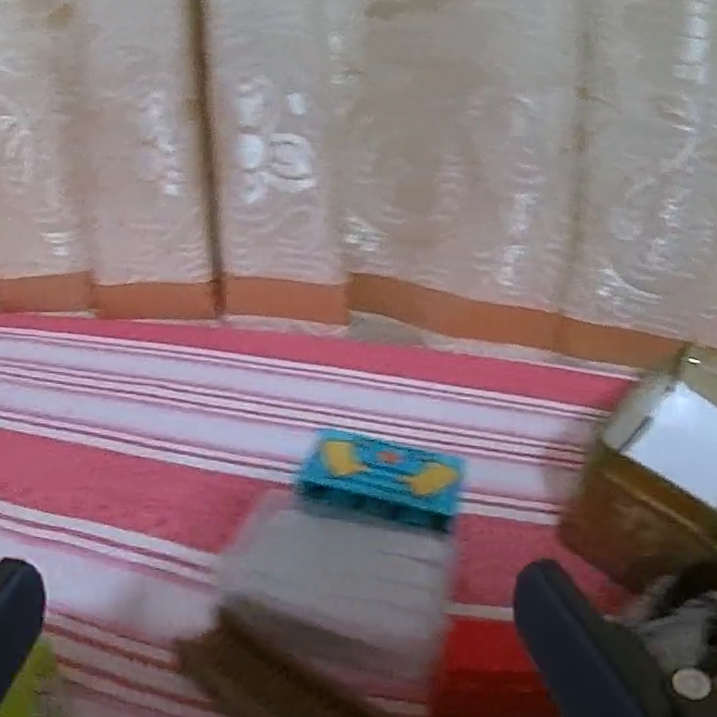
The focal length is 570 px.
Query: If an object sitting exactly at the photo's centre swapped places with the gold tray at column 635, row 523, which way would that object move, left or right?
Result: right
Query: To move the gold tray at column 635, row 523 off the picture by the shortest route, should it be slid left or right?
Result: right
